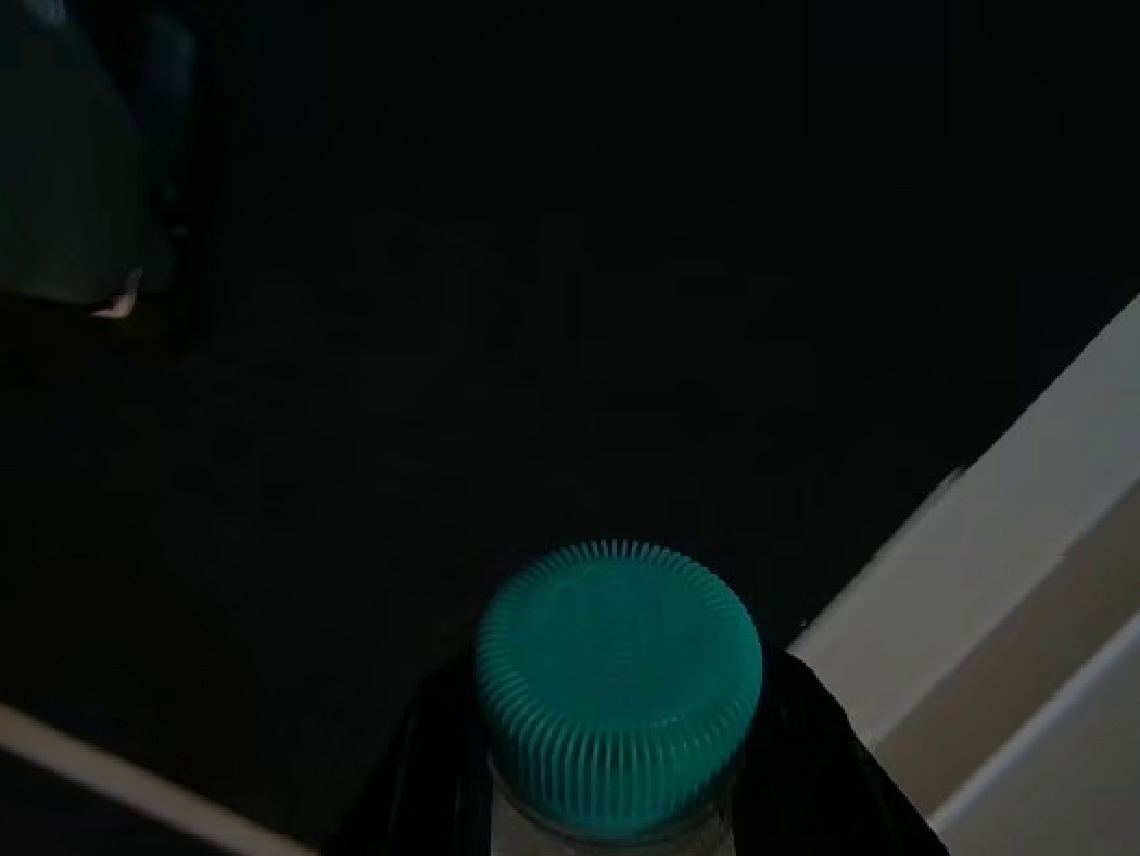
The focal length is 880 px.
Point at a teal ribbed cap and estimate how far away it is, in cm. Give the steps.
Pixel: (617, 652)
Endpoints: (618, 542), (618, 839)
Size in pixels = 839 - 542 = 297 px
True size ≈ 3.1 cm
Distance = focal length * true size / size in pixels = 880 * 3.1 / 297 = 9.2 cm
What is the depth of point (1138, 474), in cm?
69.9
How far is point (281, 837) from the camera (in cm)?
64.4
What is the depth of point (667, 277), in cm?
57.2
